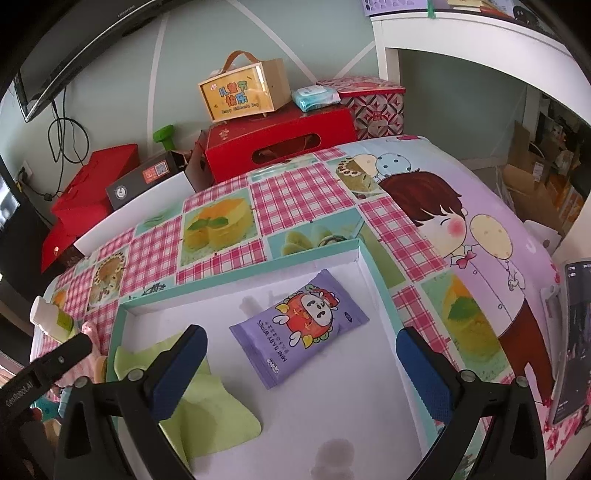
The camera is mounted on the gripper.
What's farther from the viewpoint: the surface at 372,108 or the surface at 292,230?
Answer: The surface at 372,108
What's farther from the viewpoint: the surface at 304,147 or the surface at 204,367?
Answer: The surface at 304,147
What's farther from the viewpoint: the surface at 242,261 or the surface at 331,178?
Answer: The surface at 331,178
Please report the distance between the lens and the surface at 231,380.
Answer: 170 mm
Using depth, how far is the surface at 331,178 from the surface at 292,230?
Answer: 110 mm
Taking depth into account, what's the distance between the surface at 242,261 and the surface at 231,380?
Answer: 129 mm
